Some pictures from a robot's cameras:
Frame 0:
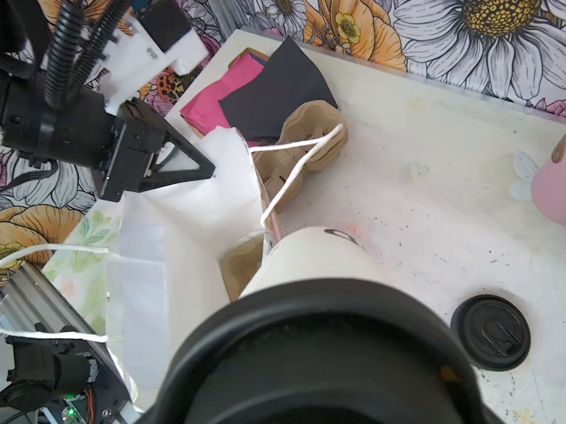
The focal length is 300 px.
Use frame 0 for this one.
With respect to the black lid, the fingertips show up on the left side of the frame.
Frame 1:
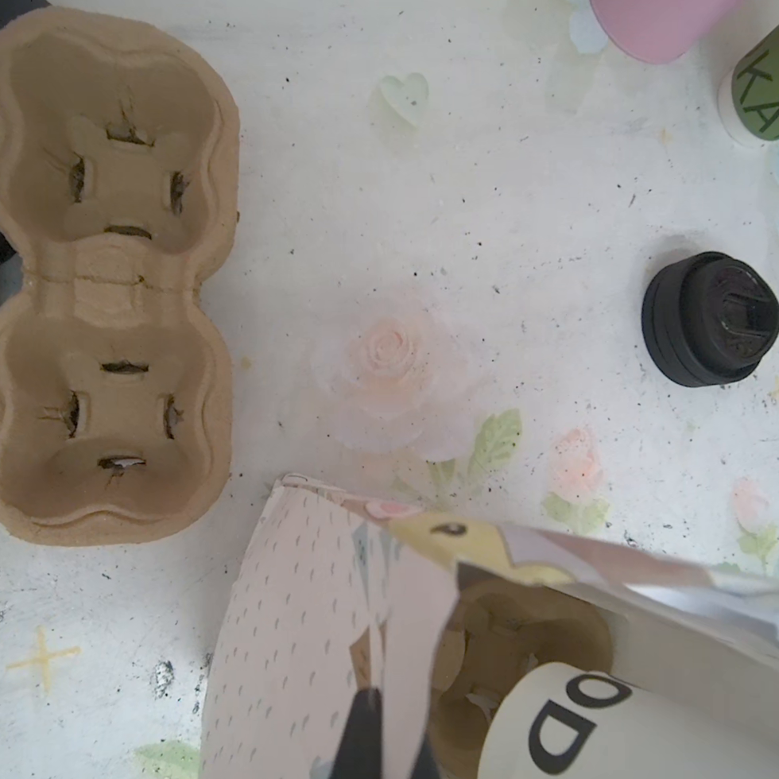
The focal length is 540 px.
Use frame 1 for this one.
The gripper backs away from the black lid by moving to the left.
